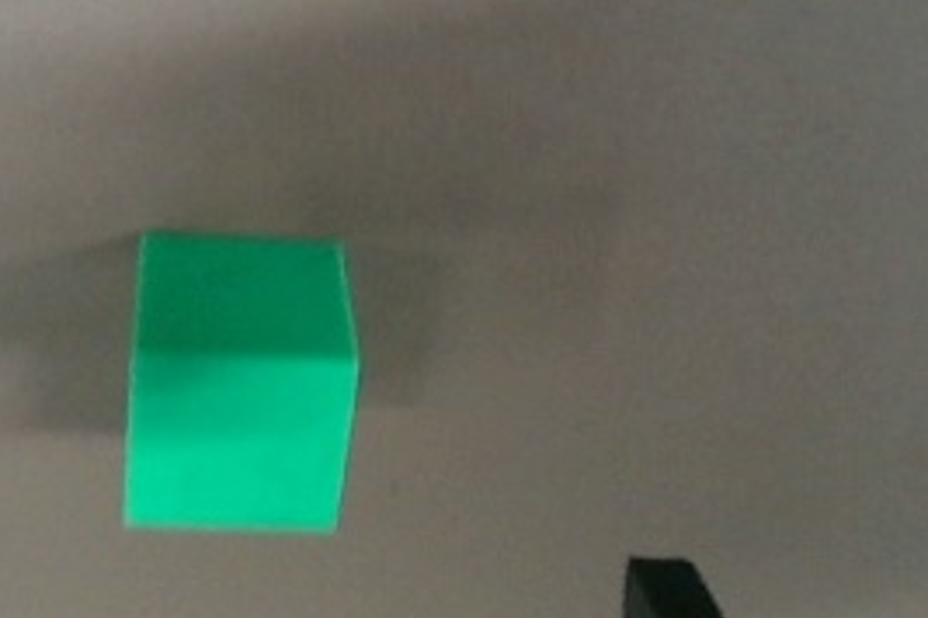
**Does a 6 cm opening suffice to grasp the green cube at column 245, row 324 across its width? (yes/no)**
Yes

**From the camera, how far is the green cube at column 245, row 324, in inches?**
Approximately 7.2 in

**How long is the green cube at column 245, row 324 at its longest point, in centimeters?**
Approximately 4.2 cm

